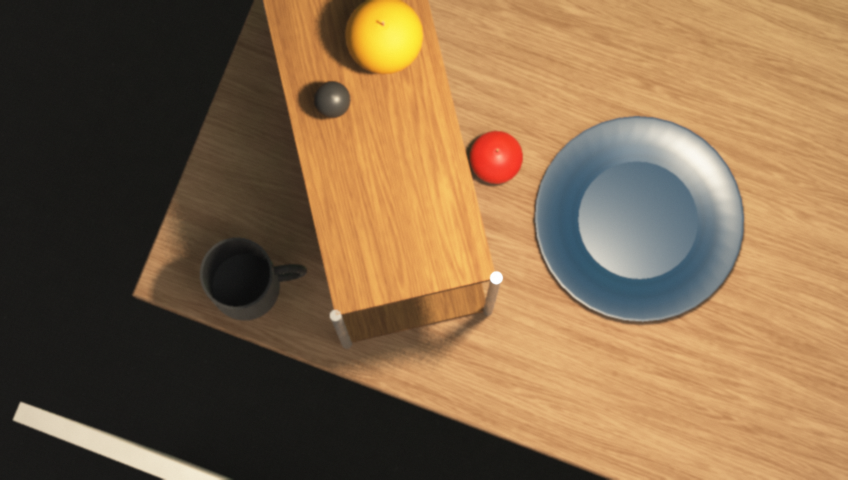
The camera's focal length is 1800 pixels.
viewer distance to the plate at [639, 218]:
217 centimeters
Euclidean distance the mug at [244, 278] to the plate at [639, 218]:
48 centimeters
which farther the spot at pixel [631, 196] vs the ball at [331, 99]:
the spot at pixel [631, 196]
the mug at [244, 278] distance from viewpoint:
216 centimeters
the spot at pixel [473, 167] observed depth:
215 centimeters
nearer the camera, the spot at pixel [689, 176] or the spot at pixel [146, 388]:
the spot at pixel [689, 176]
